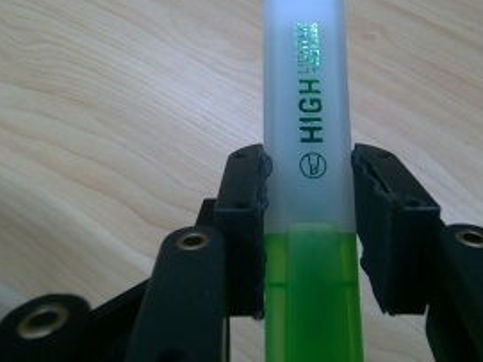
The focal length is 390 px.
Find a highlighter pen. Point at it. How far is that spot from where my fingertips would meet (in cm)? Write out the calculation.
Where the fingertips would meet: pixel (306, 170), depth: about 11.2 cm
Highlighter pen: pixel (314, 334), depth: about 8.4 cm
Forward = object depth - fingertip depth = 8.4 - 11.2 = -2.8 cm
Right of the fingertips: about 0.0 cm
Down from the fingertips: about 3.4 cm
Straight-line distance = sqrt(forward^2 + right^2 + down^2) = sqrt((-2.8)^2 + 0.0^2 + 3.4^2) = 4.4 cm
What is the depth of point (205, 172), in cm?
22.9
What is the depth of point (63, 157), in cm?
23.1
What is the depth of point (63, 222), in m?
0.213
